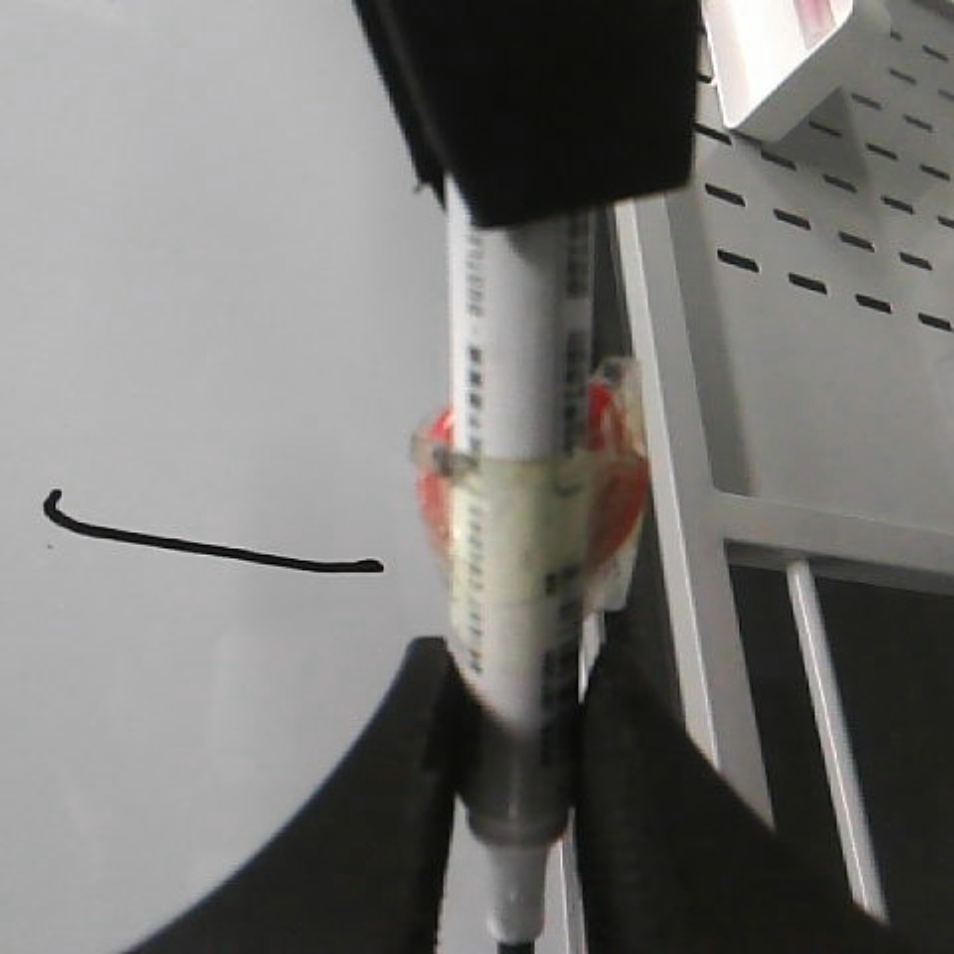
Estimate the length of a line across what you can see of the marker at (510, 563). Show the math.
Real size ≈ 1.3 cm
Endpoints: (453, 564), (584, 563)
Size in pixels = √((584 − 453)² + (564 − 563)²) = 131 px
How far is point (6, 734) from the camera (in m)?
0.215
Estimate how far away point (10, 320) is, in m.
0.256
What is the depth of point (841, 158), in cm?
54.7
